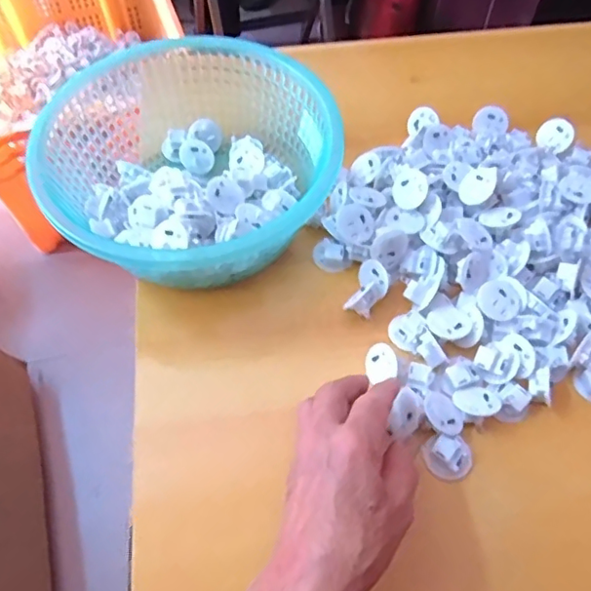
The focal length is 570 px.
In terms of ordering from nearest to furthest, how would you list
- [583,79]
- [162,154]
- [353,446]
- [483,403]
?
[353,446] < [483,403] < [162,154] < [583,79]

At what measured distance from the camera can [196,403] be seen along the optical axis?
0.421m

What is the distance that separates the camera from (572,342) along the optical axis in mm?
436

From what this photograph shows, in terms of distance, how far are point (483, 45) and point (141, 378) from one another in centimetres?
51.4

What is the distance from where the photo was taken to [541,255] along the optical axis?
462 mm

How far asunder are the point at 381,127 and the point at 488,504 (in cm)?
39.1

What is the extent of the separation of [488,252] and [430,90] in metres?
0.247

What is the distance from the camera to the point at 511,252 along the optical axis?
0.458m

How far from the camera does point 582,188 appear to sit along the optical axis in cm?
49.5

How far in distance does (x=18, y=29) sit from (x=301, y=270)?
3.854ft

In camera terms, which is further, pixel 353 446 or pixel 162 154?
pixel 162 154

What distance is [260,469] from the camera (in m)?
0.384

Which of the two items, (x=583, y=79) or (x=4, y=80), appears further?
(x=4, y=80)

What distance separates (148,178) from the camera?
48.9cm

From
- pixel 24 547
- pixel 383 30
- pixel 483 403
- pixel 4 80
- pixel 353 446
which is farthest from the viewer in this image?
pixel 383 30

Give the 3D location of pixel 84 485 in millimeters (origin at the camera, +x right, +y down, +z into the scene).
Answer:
(-357, 321, 956)

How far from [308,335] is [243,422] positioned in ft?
0.299

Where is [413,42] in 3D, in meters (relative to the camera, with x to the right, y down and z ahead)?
(0.131, -0.280, 0.626)

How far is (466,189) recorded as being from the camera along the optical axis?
486 millimetres

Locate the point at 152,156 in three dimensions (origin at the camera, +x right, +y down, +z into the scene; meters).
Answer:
(-0.140, -0.136, 0.555)

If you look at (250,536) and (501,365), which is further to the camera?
(501,365)

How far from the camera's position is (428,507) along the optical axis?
1.280ft

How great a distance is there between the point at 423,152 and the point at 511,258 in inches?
5.57
